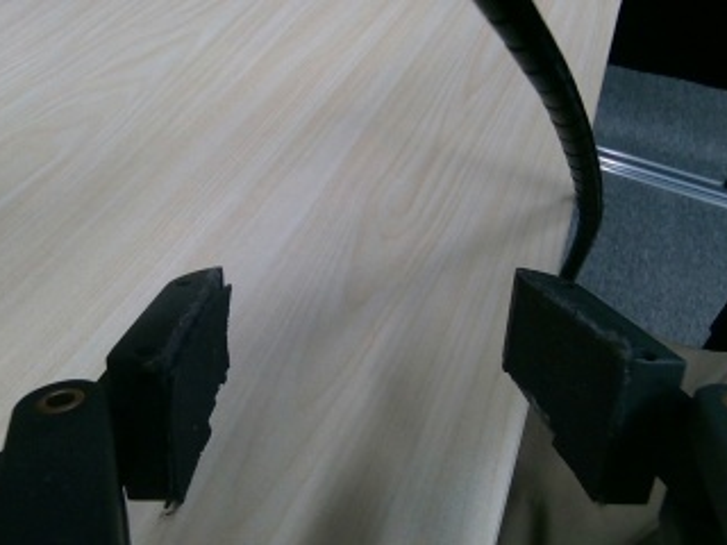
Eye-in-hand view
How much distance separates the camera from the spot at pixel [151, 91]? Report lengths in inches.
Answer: 10
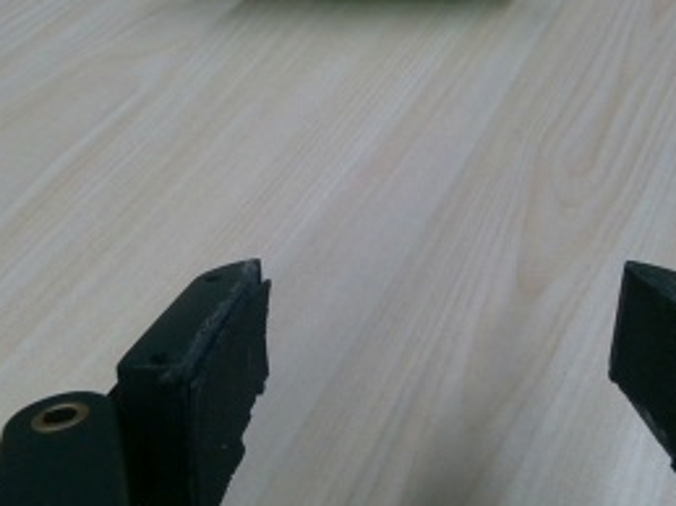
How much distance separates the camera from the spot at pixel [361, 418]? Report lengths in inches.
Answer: 6
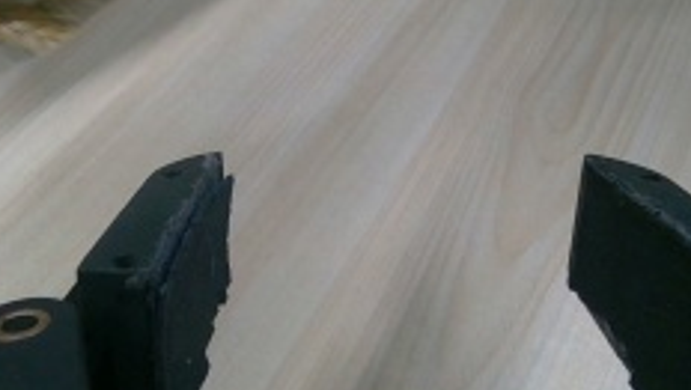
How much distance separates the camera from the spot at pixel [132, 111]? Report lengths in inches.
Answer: 8
